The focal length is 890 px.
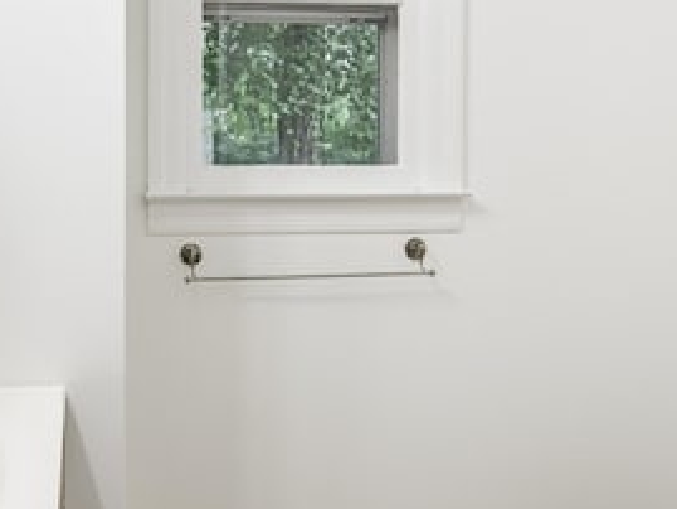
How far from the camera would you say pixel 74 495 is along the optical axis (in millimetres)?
1439

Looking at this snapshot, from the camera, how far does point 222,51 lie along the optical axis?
2.04 meters

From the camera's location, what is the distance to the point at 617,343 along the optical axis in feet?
7.38

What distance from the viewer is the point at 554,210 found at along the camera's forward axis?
2.19 metres

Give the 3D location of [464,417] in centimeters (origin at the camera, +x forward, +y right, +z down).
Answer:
(219, 29, 38)

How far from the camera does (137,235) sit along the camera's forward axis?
196 centimetres

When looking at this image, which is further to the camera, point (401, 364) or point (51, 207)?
point (401, 364)

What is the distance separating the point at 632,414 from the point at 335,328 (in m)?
0.77

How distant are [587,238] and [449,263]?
0.35m

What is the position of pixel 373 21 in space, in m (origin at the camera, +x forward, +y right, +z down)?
(2.13, 0.08, -0.56)

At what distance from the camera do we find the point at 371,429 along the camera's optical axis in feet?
7.01

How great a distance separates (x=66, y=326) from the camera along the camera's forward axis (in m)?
1.41

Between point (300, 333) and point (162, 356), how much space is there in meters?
0.32

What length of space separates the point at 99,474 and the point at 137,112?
0.82 m

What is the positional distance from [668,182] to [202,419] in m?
1.25

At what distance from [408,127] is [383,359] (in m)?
0.55

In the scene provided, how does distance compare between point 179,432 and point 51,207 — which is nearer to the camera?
point 51,207

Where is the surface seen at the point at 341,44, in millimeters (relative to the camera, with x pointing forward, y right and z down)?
(2111, 4, -505)

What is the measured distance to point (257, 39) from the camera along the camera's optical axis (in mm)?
2055

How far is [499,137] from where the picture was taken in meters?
2.13

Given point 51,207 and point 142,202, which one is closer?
point 51,207
